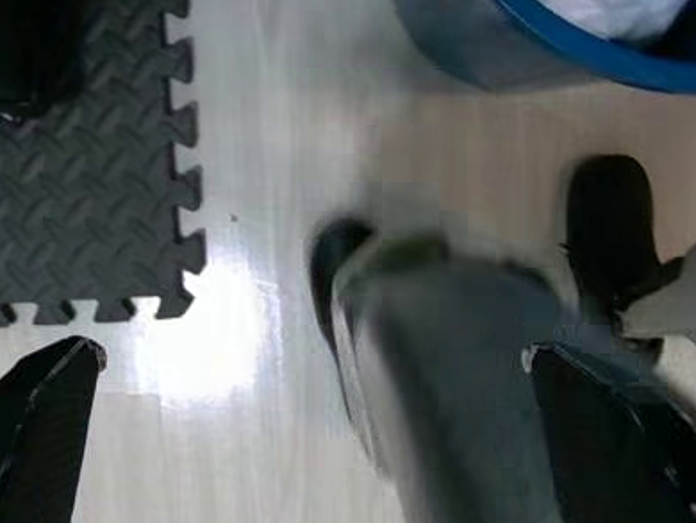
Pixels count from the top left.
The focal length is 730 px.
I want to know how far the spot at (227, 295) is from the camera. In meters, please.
0.602
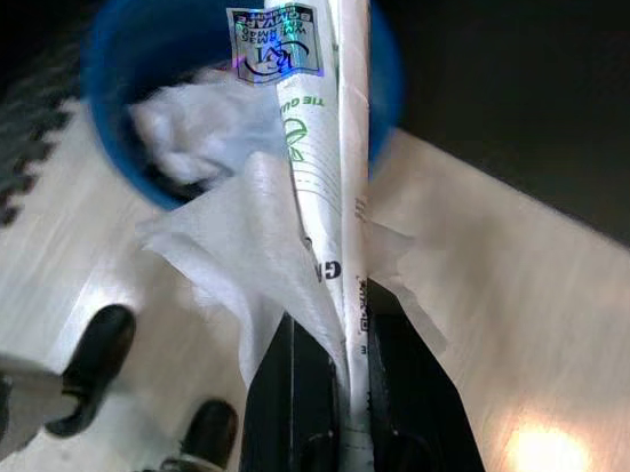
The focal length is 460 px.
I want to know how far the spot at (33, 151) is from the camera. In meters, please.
0.669
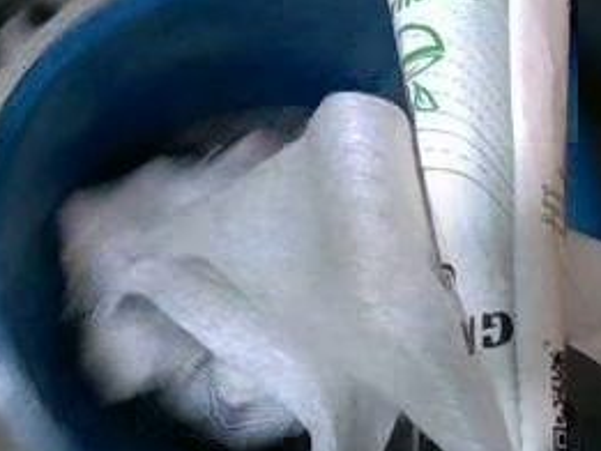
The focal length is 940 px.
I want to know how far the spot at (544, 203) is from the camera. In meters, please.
0.101
